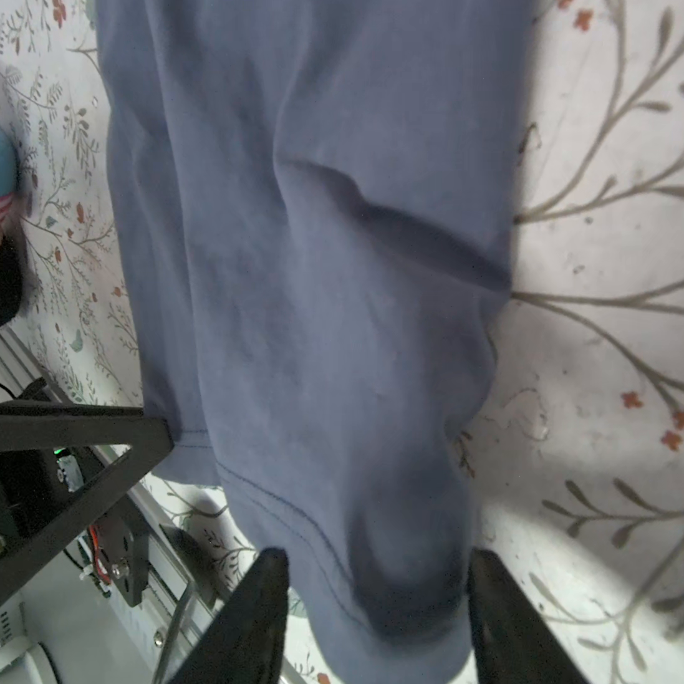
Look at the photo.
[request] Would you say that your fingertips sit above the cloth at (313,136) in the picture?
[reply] no
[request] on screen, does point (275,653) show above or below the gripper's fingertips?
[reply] below
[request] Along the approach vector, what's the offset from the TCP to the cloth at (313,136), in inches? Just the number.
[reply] 2.4
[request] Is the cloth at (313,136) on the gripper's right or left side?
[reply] left
